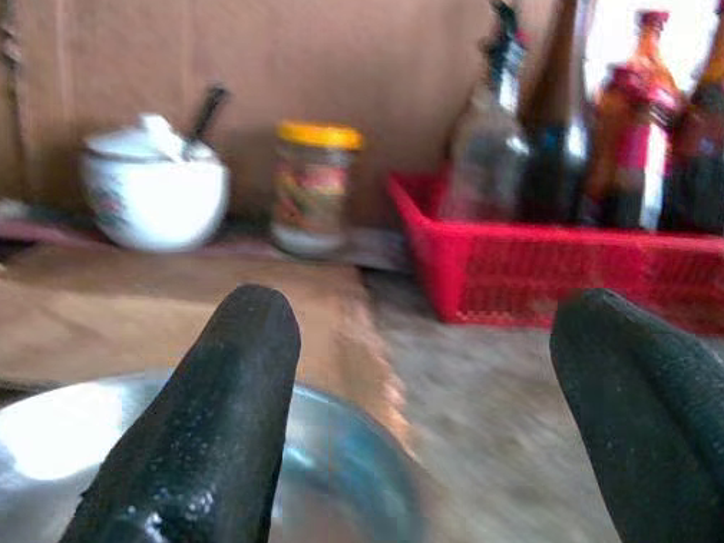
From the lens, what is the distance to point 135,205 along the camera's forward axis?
0.473 metres

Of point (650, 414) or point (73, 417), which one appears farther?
point (73, 417)

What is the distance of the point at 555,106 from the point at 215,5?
32.3 cm

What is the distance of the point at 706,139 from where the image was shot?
43.2cm

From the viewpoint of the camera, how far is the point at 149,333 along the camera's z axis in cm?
34.1

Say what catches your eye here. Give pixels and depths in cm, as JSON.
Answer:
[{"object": "red basket", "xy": [591, 274], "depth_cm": 41.3}, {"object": "dish", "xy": [340, 512], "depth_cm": 20.7}]

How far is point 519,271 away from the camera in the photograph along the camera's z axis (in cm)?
40.7

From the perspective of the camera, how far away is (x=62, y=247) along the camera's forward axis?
491mm

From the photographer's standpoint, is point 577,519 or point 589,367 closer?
point 589,367

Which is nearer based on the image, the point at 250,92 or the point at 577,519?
the point at 577,519

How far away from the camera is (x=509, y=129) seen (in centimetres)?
40.9

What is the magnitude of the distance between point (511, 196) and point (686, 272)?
0.138 metres

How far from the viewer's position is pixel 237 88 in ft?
1.842

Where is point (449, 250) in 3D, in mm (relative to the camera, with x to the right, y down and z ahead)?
(59, -14, 391)

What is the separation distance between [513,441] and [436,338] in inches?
4.61

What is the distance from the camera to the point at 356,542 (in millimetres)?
194

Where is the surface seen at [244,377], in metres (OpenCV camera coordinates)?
(-0.014, 0.013, 0.072)

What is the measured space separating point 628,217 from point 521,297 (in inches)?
4.18
